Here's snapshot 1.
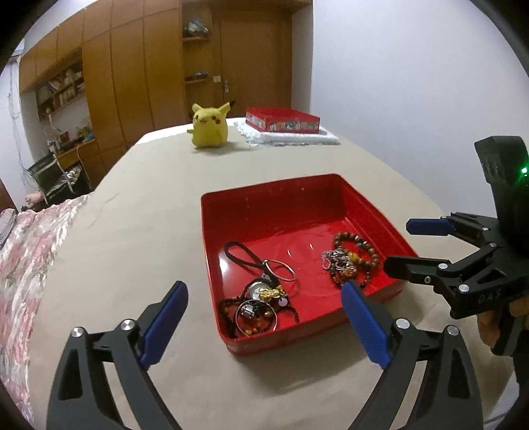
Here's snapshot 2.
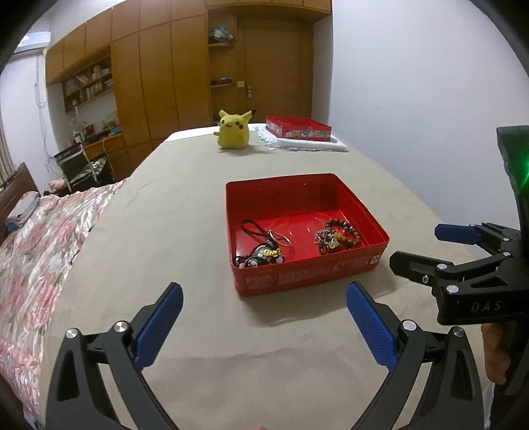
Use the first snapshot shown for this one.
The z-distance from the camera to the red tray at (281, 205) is 0.36 m.
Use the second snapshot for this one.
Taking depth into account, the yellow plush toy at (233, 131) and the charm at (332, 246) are 0.57 m apart.
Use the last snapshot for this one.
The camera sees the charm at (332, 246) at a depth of 0.34 m.
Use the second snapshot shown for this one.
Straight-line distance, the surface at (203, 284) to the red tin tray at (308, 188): 0.31 m.
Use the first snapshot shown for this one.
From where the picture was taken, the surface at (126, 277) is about 0.26 m away.
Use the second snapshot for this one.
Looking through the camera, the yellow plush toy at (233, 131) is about 0.69 m away.
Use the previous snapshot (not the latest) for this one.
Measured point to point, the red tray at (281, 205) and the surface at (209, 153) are 0.37 m apart.
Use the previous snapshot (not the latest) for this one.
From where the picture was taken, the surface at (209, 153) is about 0.60 m away.
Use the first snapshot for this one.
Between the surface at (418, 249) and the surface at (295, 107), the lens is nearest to the surface at (418, 249).
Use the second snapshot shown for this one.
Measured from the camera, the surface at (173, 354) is 0.21 m away.
